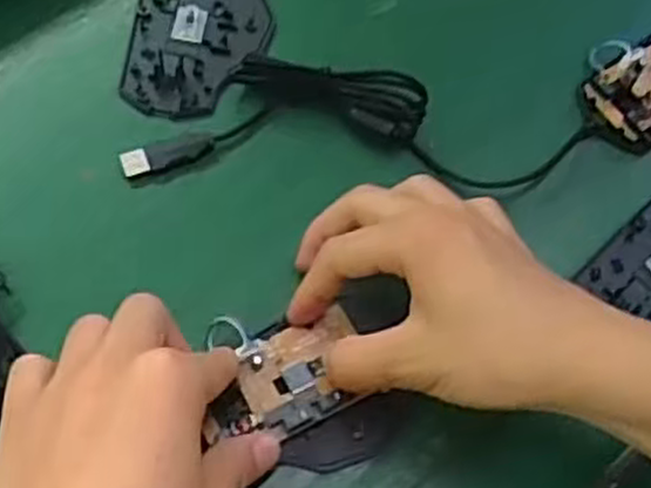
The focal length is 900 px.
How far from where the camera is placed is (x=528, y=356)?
0.327m

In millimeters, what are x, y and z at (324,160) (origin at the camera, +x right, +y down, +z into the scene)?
(-1, -45, 477)

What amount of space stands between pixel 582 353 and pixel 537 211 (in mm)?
158

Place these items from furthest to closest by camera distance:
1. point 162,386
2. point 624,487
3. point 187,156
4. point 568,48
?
point 568,48
point 187,156
point 624,487
point 162,386

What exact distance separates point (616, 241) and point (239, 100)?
0.211 metres

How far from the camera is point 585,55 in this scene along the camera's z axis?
0.516m

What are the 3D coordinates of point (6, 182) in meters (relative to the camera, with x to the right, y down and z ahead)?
(-0.163, -0.031, 0.454)

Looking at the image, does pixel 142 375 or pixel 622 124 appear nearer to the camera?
pixel 142 375

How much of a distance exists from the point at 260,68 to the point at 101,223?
121 millimetres

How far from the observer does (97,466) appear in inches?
11.57

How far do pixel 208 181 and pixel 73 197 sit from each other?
6.9cm

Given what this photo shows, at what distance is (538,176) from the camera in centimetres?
47.6

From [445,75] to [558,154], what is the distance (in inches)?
3.01

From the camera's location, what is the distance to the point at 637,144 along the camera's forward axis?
49.4cm

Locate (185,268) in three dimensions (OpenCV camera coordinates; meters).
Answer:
(-0.070, 0.012, 0.446)

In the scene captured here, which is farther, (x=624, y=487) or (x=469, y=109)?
(x=469, y=109)

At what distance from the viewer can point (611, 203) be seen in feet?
1.556

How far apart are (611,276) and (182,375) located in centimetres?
23.3

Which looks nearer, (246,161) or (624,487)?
(624,487)

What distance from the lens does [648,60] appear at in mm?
516

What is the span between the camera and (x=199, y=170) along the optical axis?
1.524ft

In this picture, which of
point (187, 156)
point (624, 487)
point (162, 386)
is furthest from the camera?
point (187, 156)

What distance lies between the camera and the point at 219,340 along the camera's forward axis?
1.357 ft
